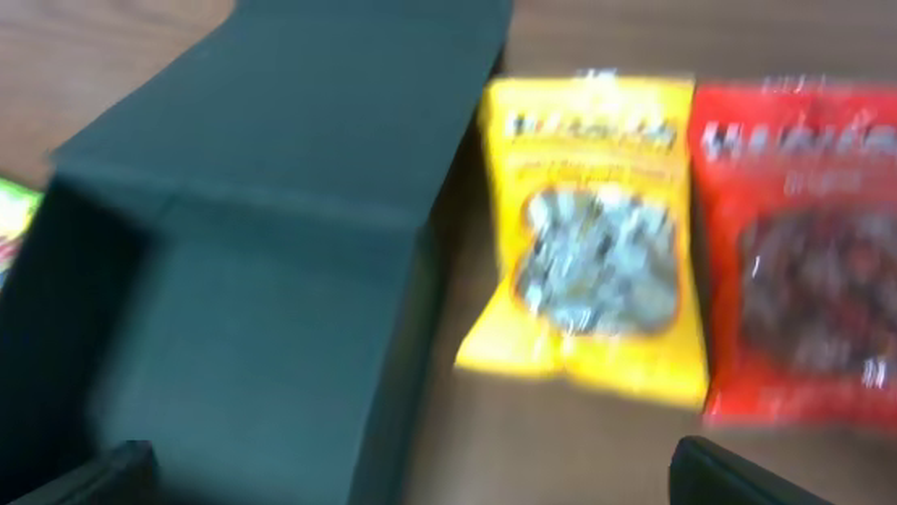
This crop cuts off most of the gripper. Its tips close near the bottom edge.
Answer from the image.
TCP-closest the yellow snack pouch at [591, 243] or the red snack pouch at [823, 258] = yellow snack pouch
